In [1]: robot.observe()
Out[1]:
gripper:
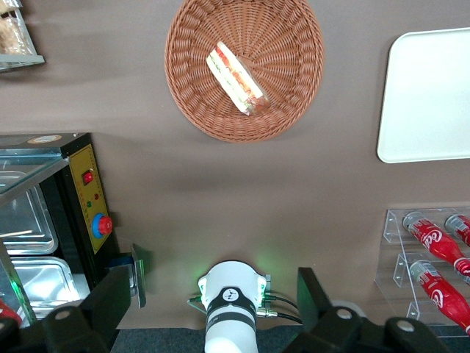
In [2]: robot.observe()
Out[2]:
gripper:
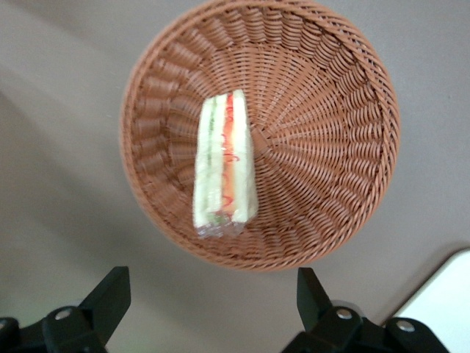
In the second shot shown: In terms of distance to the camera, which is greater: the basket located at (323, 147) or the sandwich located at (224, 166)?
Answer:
basket
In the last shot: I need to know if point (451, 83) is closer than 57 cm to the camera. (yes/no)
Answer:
Yes
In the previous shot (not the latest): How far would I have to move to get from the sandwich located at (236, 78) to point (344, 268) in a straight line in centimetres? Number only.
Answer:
58.7
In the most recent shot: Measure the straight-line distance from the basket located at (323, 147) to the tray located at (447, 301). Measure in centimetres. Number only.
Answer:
26.9
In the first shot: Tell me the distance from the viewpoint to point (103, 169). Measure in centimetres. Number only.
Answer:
67.0
